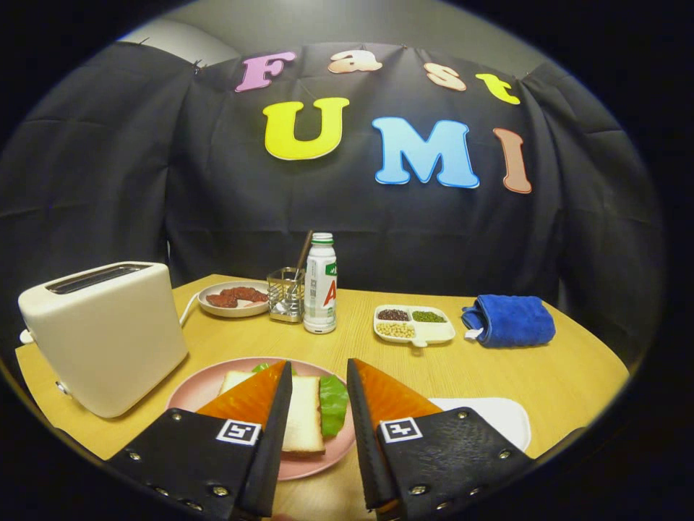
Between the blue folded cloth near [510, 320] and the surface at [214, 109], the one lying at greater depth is the surface at [214, 109].
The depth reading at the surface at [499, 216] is twenty-nine inches.
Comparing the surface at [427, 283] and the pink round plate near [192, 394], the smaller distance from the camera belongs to the pink round plate near [192, 394].
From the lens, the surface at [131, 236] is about twenty-five inches away.
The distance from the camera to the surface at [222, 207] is thirty inches.
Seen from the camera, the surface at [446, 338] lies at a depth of sixteen inches.
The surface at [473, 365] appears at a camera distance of twelve inches.
